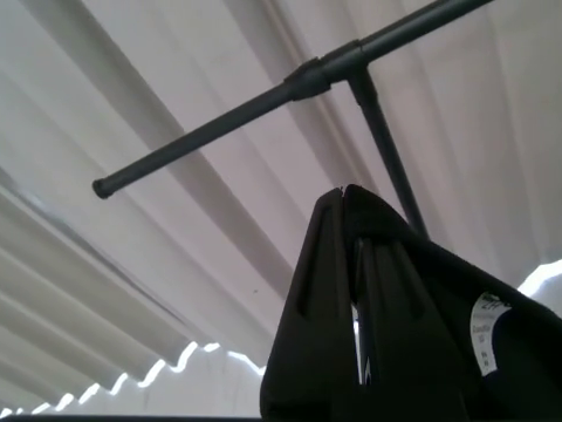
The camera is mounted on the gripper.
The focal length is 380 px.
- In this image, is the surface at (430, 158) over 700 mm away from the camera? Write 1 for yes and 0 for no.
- 1
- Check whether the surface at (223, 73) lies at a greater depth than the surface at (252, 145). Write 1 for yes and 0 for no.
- 0
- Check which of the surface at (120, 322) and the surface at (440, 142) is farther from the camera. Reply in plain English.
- The surface at (120, 322), it's more distant.
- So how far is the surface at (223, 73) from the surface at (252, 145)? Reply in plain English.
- About 209 mm, straight-line.
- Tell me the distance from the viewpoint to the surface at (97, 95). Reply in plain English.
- Estimated at 941 mm.
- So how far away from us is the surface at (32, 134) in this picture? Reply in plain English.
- Roughly 1025 mm.
